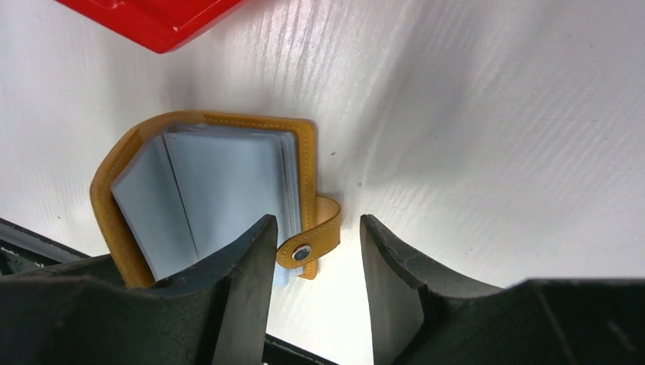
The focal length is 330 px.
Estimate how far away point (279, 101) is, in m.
0.154
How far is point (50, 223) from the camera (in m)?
0.262
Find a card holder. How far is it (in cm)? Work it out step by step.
Location: (202, 170)
Endpoints: (91, 200), (322, 196)
Size in the image = sqrt((322 - 91)^2 + (200 - 196)^2) = 231 px
Physical size: about 10.1 cm
Depth = focal length * physical size / size in the image = 330 * 10.1 / 231 = 14.4 cm
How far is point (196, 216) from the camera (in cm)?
16.7
